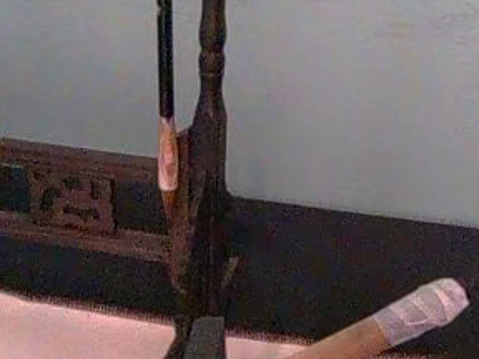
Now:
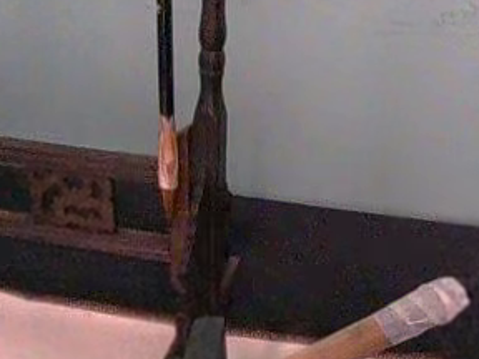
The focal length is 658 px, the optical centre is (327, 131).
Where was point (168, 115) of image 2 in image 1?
[168, 116]
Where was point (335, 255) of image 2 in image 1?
[334, 256]
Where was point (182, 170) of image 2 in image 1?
[181, 171]
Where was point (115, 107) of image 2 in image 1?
[115, 108]
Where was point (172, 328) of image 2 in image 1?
[171, 328]
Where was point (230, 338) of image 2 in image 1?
[229, 339]
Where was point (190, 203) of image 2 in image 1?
[189, 204]
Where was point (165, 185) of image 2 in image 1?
[165, 186]
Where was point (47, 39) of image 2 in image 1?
[47, 40]
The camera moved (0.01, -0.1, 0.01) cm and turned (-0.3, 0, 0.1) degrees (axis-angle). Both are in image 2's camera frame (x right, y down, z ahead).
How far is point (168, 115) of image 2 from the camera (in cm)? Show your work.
Same point in image 1: (168, 116)
Lens distortion: small
With the camera's turn undone = (168, 116) rotated by (0.3, 0, -0.1) degrees = (168, 113)
Disparity in y = 113 - 115 = -2 px, too small to triangulate
Estimated depth ≈ 30.6 cm
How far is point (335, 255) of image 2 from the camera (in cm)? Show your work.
Same point in image 1: (334, 256)
Lens distortion: small
With the camera's turn undone = (334, 256) rotated by (0.3, 0, -0.1) degrees = (334, 252)
Disparity in y = 252 - 255 = -3 px, too small to triangulate
Estimated depth ≈ 45.1 cm
